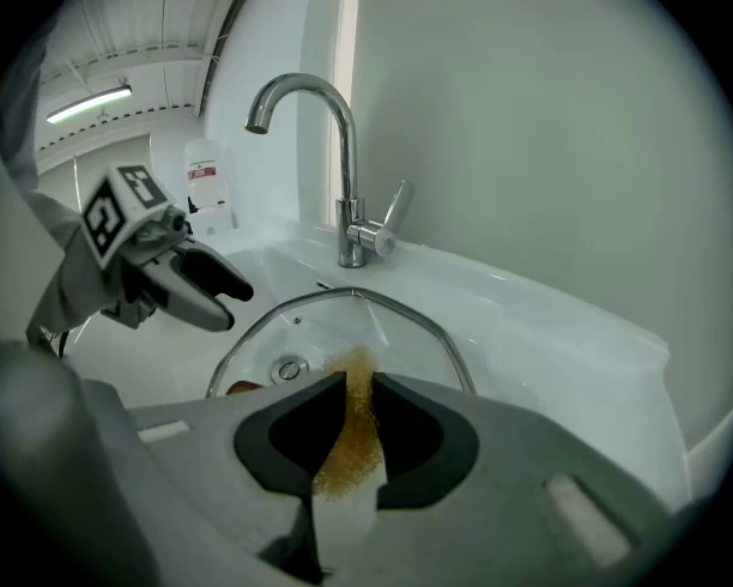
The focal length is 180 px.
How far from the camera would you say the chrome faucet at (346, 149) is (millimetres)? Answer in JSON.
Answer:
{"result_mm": 204}
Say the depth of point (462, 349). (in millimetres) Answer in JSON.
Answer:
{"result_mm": 167}
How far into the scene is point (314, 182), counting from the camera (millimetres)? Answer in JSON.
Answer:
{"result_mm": 442}
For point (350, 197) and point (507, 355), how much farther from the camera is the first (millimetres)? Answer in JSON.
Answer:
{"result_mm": 87}
